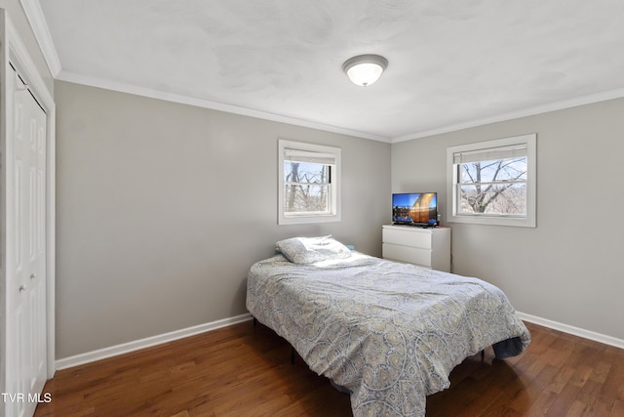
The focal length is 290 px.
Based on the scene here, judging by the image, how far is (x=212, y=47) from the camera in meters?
2.00

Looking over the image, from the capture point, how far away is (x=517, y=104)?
315 centimetres

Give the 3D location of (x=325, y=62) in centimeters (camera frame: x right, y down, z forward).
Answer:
(10, -113, 220)

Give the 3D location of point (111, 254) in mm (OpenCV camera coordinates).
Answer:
(-1808, 414, 2580)

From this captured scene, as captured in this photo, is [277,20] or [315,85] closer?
[277,20]

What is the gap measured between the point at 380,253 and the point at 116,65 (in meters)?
4.12

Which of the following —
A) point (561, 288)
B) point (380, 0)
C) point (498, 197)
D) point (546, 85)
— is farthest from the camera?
point (498, 197)

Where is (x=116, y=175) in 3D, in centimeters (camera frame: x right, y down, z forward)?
(-178, -30, 260)

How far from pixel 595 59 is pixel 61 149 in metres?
4.24

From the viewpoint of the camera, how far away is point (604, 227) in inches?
111

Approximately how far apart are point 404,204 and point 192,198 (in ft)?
9.62

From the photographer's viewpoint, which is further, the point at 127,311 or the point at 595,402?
the point at 127,311

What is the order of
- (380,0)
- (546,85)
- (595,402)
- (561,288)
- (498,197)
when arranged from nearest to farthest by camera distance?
(380,0) → (595,402) → (546,85) → (561,288) → (498,197)

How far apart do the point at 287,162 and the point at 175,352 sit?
7.98 feet

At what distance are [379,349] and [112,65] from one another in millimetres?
2823

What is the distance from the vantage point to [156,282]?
280cm

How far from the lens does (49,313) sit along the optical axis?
2.21 m

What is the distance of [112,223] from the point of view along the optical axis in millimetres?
2582

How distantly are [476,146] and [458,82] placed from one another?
1.50 metres

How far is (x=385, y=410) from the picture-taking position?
1488mm

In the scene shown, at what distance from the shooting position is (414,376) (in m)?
1.53

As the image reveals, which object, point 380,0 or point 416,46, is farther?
point 416,46

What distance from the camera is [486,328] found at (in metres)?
2.11
